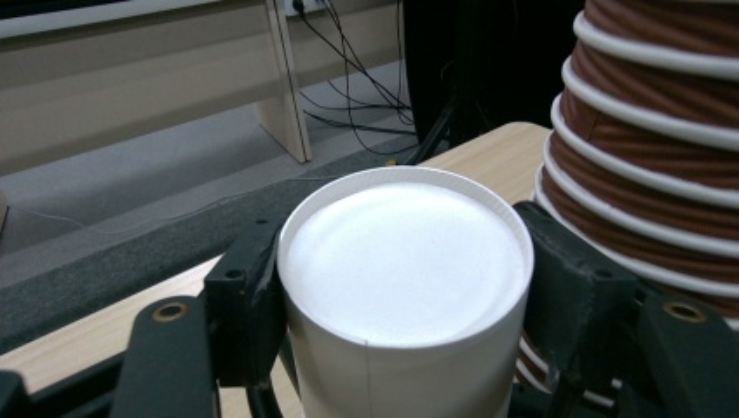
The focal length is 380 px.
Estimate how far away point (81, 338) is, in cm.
26.0
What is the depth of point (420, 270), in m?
0.08
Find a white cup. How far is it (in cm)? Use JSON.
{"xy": [406, 253], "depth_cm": 8.4}
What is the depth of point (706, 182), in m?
0.09
